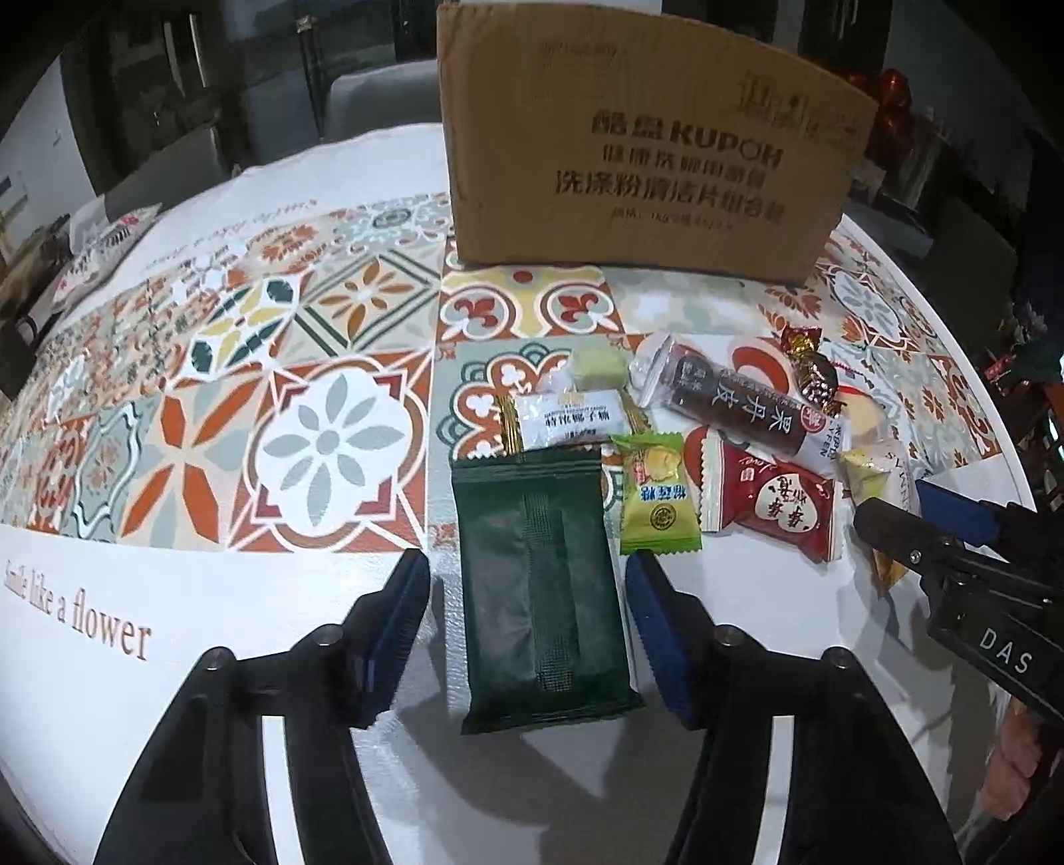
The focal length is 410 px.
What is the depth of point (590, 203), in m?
0.179
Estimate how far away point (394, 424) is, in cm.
16.2
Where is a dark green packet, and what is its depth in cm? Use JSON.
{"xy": [544, 632], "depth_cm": 11.2}
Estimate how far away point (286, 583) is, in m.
0.127
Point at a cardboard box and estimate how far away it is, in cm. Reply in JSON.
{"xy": [607, 136], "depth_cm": 14.5}
